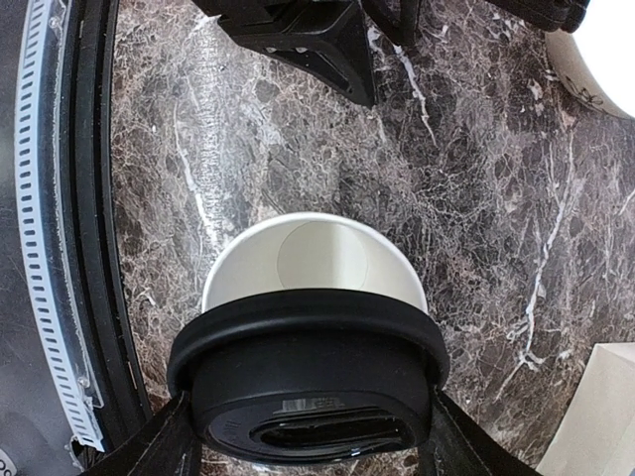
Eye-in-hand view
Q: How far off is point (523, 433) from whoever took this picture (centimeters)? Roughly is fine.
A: Depth: 25cm.
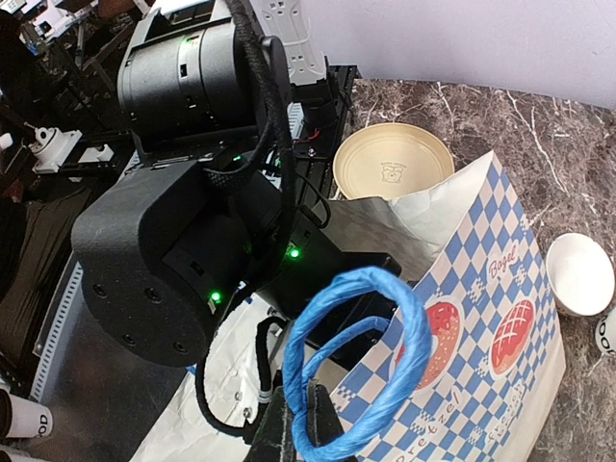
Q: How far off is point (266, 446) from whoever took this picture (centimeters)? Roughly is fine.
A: Depth: 6cm.
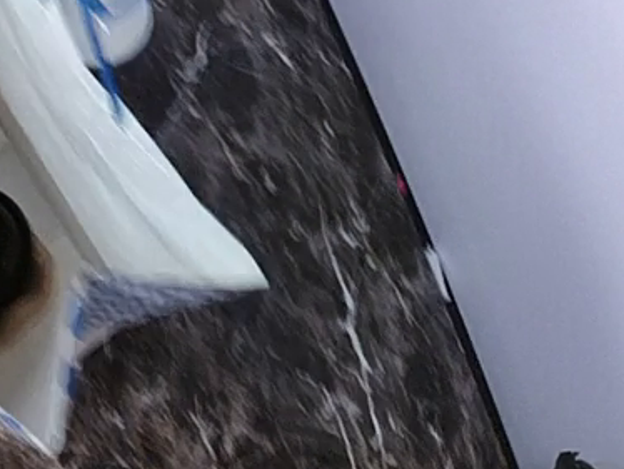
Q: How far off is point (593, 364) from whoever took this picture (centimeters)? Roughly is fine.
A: Depth: 58cm.
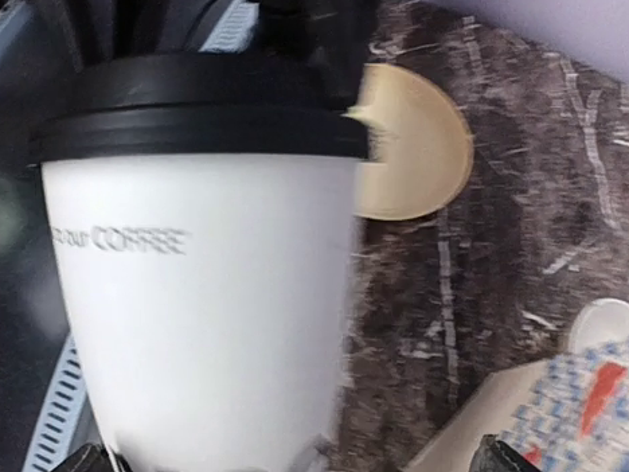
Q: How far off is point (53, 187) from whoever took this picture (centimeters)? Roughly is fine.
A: Depth: 8cm.
